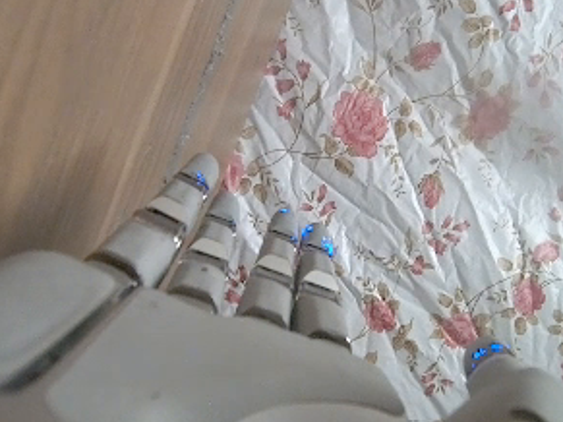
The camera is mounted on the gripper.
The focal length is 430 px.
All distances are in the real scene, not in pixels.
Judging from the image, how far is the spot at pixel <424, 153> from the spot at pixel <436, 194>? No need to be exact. 0.05m.
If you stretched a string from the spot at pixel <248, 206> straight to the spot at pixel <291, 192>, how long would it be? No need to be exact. 0.06m.
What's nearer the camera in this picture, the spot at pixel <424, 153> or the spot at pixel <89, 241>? The spot at pixel <89, 241>.
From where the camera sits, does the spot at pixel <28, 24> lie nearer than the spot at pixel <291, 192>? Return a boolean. True
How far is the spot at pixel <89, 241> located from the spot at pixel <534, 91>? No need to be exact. 0.56m.
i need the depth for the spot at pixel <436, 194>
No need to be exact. 0.57m.
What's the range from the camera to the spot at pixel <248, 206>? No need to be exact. 0.59m.
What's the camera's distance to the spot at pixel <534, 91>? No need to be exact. 0.55m.
